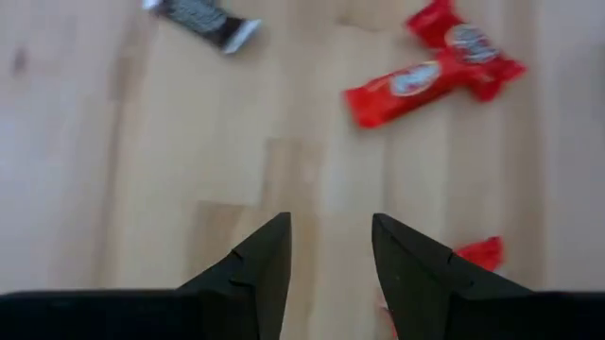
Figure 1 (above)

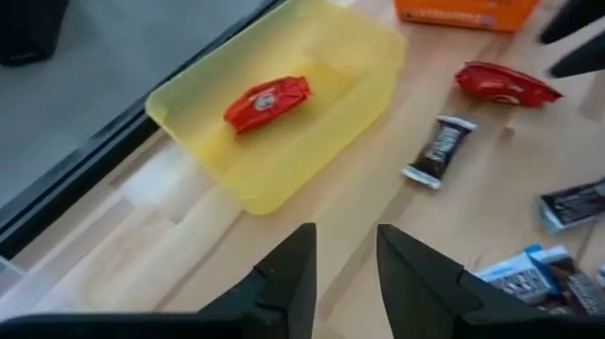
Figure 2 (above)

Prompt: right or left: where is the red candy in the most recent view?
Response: Right

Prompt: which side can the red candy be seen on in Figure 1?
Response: Right

